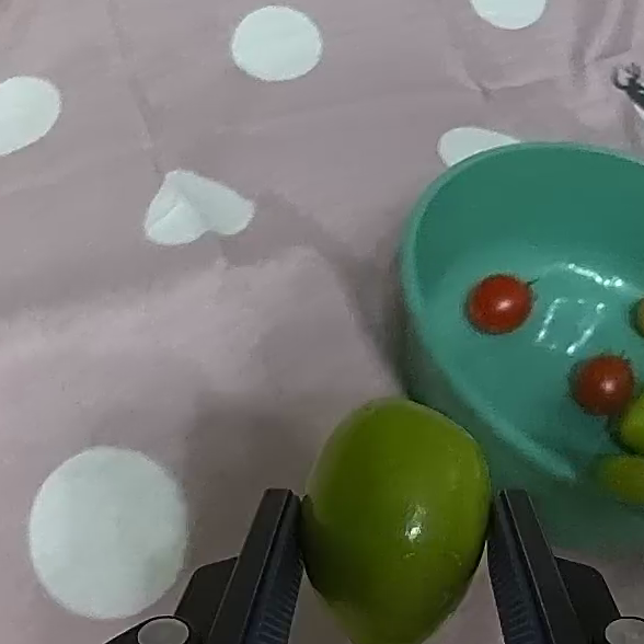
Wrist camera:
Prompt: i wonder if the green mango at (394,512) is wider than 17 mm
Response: yes

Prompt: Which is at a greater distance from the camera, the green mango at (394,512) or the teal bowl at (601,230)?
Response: The teal bowl, I'd say.

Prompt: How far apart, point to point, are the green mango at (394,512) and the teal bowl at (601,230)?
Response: Close to 289 mm.

